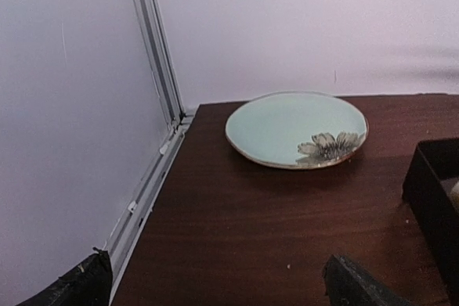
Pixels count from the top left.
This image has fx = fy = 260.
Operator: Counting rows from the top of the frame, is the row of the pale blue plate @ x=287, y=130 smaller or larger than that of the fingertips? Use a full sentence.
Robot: The row number is smaller for the pale blue plate @ x=287, y=130.
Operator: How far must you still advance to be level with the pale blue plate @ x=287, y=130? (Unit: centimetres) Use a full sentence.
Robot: Moving straight along its axis, the tool tip reaches the level of the pale blue plate @ x=287, y=130 after 26.9 cm.
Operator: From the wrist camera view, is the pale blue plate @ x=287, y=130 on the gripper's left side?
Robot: no
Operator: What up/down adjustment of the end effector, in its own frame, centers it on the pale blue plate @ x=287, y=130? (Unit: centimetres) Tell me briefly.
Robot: You'd move 5.5 cm down.
